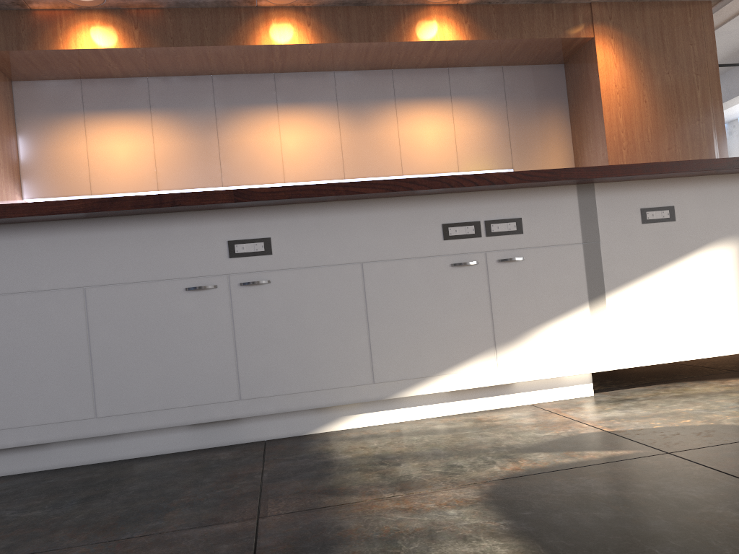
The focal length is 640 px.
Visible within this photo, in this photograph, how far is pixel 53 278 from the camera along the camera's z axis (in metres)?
2.33

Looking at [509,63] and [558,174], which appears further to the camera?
[509,63]

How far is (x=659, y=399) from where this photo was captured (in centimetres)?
253

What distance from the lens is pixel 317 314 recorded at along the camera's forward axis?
2504 mm

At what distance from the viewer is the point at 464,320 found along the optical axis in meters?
2.61

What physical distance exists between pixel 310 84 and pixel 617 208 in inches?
128

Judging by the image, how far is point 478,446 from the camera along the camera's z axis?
6.70 feet

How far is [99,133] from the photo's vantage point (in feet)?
16.1

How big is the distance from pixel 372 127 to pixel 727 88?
8809 mm

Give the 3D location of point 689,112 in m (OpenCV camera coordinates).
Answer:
(2.38, -1.45, 5.21)

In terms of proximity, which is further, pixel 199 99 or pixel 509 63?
pixel 509 63

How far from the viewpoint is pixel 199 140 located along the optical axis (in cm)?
503

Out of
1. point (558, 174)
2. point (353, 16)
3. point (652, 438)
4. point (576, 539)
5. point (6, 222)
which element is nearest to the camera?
point (576, 539)

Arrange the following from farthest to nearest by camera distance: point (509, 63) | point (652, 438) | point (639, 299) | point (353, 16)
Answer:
point (509, 63) > point (353, 16) > point (639, 299) > point (652, 438)

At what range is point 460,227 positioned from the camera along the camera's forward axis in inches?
103

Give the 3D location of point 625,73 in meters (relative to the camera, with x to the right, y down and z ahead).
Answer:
(1.83, -1.74, 5.11)

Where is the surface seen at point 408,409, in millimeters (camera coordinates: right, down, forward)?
(47, 485, 2615)

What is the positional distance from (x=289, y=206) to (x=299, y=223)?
8cm

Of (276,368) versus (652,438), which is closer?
(652,438)

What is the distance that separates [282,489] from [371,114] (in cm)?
405

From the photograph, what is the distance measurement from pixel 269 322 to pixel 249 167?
293cm

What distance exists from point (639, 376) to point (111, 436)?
2420 millimetres

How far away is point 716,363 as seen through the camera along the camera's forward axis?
3.37m
